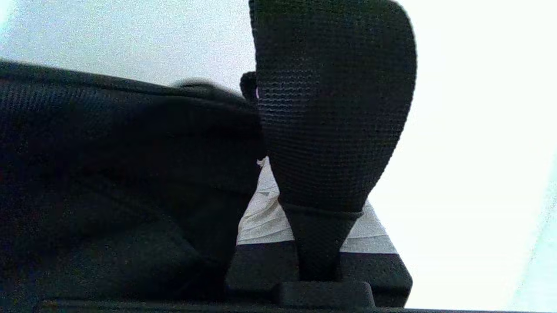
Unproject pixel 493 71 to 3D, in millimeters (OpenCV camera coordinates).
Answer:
(344, -142, 448)

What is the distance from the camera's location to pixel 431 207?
1.340 ft

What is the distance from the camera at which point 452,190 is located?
42.6 centimetres

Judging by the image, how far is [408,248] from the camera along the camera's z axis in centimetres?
39.5

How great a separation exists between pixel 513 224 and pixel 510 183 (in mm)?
75

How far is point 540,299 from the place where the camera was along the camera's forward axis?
463 mm

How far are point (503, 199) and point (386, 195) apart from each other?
266 millimetres

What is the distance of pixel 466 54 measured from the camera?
41.9 cm

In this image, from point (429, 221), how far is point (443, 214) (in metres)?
0.031

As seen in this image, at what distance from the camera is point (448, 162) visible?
1.372 feet

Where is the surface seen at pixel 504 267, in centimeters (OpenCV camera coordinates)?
(39.2, 18.6, 48.7)

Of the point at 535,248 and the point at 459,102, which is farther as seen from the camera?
the point at 535,248

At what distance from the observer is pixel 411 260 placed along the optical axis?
39.7 centimetres

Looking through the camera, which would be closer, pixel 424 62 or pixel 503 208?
pixel 424 62

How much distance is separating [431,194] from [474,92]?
176 millimetres

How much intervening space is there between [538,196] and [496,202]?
130 mm

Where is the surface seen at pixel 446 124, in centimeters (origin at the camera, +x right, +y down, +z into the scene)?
(24.5, -5.2, 41.0)

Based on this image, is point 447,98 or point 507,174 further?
point 507,174

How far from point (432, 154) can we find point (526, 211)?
0.273 meters

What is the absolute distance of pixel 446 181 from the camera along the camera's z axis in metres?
0.419

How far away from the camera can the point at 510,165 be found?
0.484 meters
